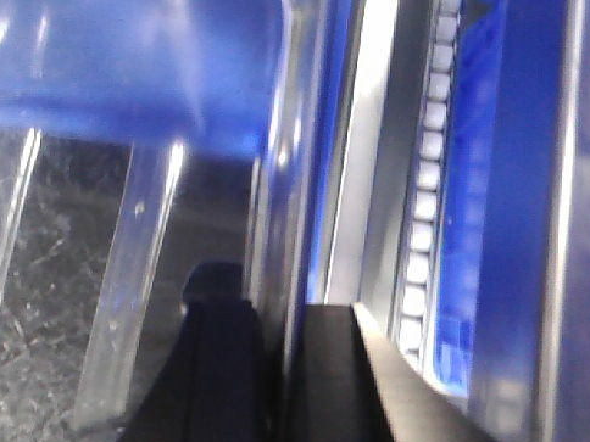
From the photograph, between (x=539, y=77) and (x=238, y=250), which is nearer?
(x=539, y=77)

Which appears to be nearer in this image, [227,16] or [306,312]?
[306,312]

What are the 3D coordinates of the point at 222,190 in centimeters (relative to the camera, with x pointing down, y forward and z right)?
(-1.5, 29.0, -3.5)

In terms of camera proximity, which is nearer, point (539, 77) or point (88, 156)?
point (539, 77)

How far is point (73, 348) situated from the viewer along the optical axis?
27.8 cm

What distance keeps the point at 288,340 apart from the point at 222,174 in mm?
193

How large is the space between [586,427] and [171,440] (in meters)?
0.15

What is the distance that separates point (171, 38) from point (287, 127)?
0.282ft

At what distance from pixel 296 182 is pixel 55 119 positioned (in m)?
0.19

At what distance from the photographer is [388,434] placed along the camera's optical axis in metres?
0.08

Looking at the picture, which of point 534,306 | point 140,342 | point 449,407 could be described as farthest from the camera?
point 140,342

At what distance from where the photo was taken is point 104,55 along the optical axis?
24.7 cm

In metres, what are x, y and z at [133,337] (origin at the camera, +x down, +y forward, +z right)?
(0.054, 0.280, -0.075)

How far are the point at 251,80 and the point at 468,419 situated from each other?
7.08 inches

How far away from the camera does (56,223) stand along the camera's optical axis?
285 mm

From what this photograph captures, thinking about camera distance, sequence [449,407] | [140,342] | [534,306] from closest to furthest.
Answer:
[449,407]
[534,306]
[140,342]

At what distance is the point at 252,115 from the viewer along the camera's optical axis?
26.7cm

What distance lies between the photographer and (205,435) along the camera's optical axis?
0.08 meters

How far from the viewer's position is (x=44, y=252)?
0.28 meters

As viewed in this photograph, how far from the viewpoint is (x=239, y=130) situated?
0.927ft

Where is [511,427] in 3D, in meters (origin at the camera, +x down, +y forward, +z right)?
(0.057, 0.173, 0.059)

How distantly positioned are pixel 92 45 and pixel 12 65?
0.04 m

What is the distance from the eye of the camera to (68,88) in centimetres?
26.6
